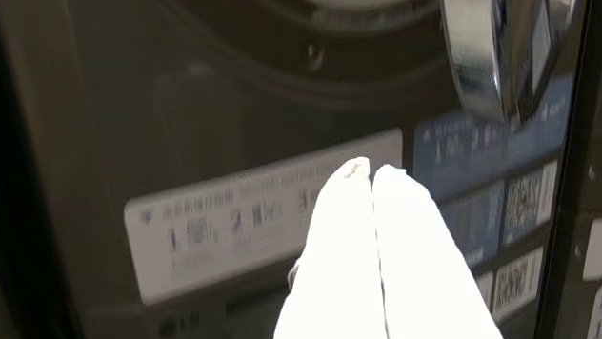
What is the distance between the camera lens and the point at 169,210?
0.521 m

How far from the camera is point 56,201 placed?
1.608ft

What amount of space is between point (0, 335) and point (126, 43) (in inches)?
10.20

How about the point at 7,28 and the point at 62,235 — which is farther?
the point at 62,235

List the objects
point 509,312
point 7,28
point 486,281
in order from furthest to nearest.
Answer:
point 509,312, point 486,281, point 7,28

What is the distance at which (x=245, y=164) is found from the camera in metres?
0.542

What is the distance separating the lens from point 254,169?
55.0cm

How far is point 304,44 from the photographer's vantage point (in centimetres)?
54.3

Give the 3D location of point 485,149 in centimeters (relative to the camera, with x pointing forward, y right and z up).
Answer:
(71.8, 21.1, 2.1)

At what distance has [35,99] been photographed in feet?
1.492

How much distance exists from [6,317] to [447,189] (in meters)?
0.458

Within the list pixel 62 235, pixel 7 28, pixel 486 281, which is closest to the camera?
pixel 7 28

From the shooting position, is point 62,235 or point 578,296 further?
point 578,296

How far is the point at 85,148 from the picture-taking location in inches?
18.66

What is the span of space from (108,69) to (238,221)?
0.571ft

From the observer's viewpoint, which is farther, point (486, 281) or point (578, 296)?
point (578, 296)

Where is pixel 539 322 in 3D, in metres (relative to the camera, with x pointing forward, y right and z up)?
(1.005, 0.395, -0.254)

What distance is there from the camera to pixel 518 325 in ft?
2.988

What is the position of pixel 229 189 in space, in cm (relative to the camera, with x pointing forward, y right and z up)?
(54.2, -6.2, -1.8)

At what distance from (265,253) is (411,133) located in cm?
19.3

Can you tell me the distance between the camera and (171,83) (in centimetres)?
48.8

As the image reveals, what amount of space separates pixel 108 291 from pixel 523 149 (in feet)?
1.683

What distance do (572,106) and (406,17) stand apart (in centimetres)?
38.7
